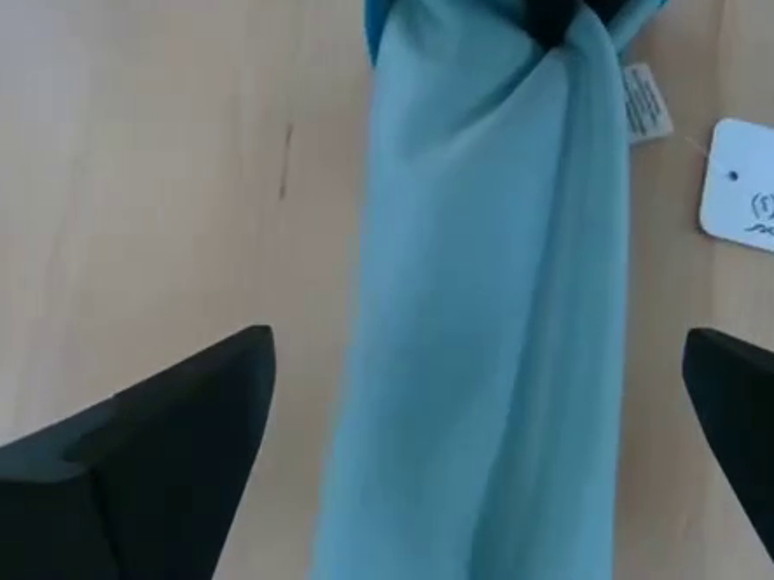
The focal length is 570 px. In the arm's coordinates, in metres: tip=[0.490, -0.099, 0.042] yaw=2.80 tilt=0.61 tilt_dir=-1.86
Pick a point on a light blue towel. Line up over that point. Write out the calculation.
Light blue towel: at (472, 470)
Where the gripper would land: (460, 376)
Gap right in the picture ≈ 0.002 m
Gap up in the picture ≈ -0.021 m
Picture right, in the arm's axes = (cos(yaw), sin(yaw)) = (cos(2.80), sin(2.80)) = (-0.942, 0.335)
Picture up, in the arm's axes = (-sin(yaw), cos(yaw)) = (-0.335, -0.942)
Move = gap right × picture right + gap up × picture up = 0.002 × (-0.942, 0.335) + (-0.021) × (-0.335, -0.942) = (0.005, 0.020) m
Goal = tip + move = (0.490, -0.099) + (0.005, 0.020) = (0.495, -0.079) m
Distance to move = √(0.005² + 0.020²) = 0.021 m
Lined up before moving (within 0.02 m)? 0.021 ≥ 0.02, so no
